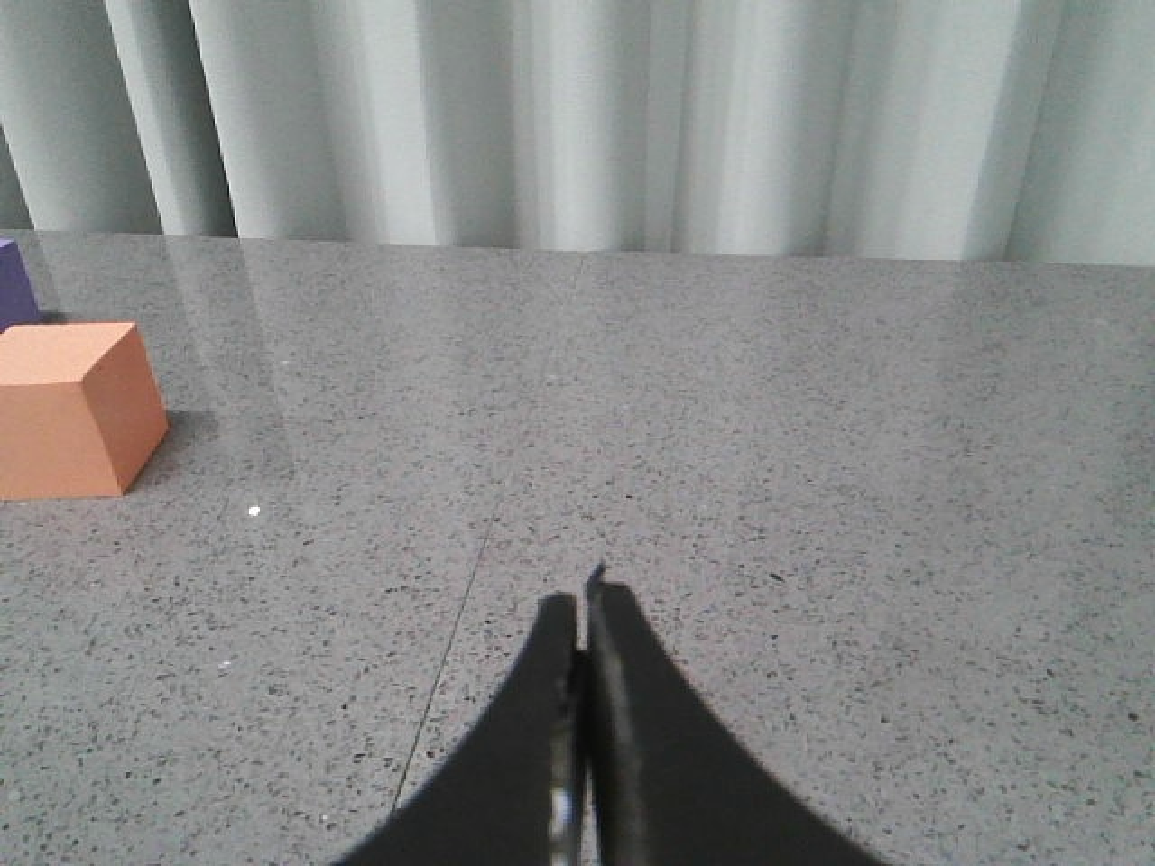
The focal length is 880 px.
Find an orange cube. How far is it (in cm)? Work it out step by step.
Pixel: (82, 410)
Edges: (83, 323), (83, 495)
Size in pixels = 495 - 323 = 172 px
Real size ≈ 8.1 cm
Depth = focal length × real size / size in pixels = 880 × 8.1 / 172 = 41.4 cm
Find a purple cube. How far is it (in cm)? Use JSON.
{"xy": [18, 305], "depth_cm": 54.3}
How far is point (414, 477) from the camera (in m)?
0.424
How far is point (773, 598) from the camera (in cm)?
34.6
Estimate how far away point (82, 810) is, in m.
0.272
